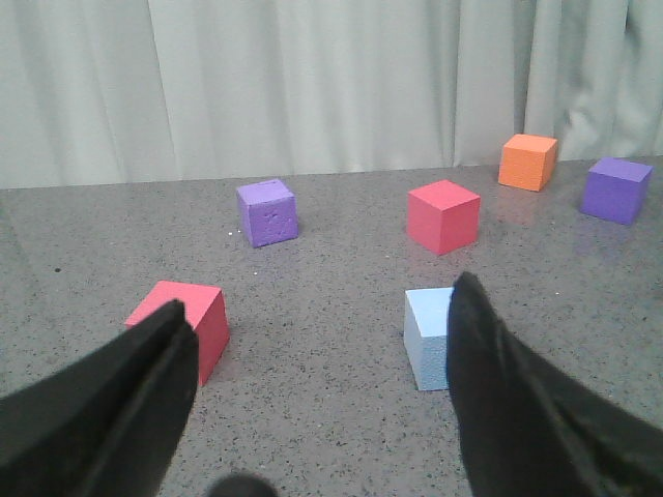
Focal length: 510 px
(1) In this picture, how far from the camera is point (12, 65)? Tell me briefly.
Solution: Somewhere near 73.6 cm.
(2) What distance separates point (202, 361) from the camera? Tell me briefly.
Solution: Roughly 42.7 cm.
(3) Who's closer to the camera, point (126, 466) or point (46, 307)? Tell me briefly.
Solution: Closer: point (126, 466)
